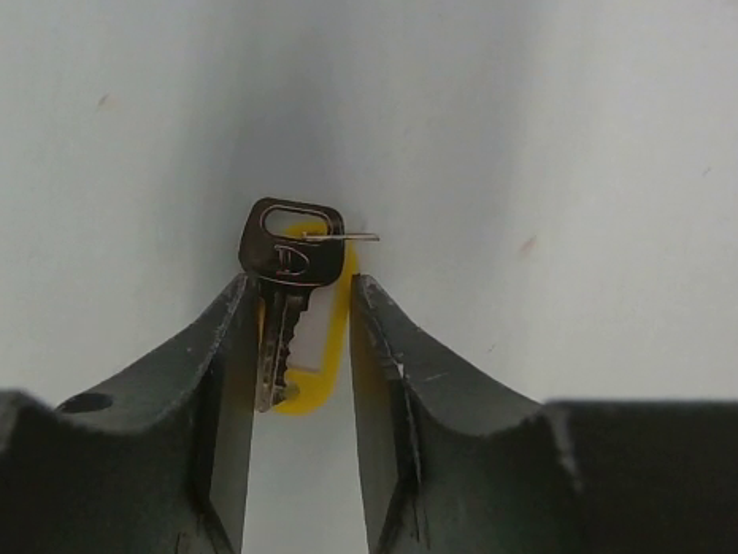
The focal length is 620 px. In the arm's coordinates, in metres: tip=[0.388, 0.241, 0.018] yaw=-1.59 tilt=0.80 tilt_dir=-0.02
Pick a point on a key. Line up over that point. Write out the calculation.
Key: pixel (289, 267)
Spot straight below the gripper: (303, 290)
Error right in the image ≈ -0.003 m
Error up in the image ≈ 0.007 m
Image right, in the arm's axes = (cos(yaw), sin(yaw)) = (cos(-1.59), sin(-1.59)) = (-0.019, -1.000)
Image up, in the arm's axes = (-sin(yaw), cos(yaw)) = (1.000, -0.019)
Move = error right × image right + error up × image up = -0.003 × (-0.019, -1.000) + 0.007 × (1.000, -0.019) = (0.007, 0.003) m
New position = tip + move = (0.388, 0.241) + (0.007, 0.003) = (0.395, 0.244) m
Distance to move = √(0.007² + 0.003²) = 0.008 m
Lined up before moving (within 0.02 m)? 0.008 < 0.02, so yes
